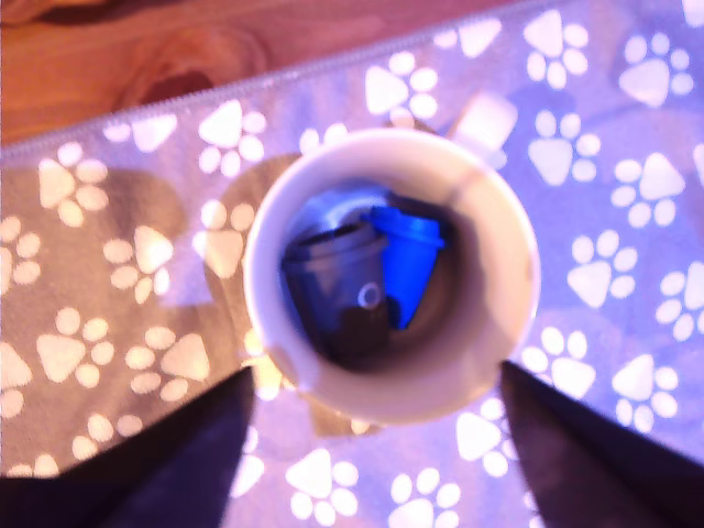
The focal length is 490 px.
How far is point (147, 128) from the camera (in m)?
0.20
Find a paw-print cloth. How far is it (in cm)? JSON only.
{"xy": [130, 206], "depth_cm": 20.6}
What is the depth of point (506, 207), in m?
0.14
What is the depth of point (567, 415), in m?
0.10
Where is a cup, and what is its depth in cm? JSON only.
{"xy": [475, 314], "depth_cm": 16.3}
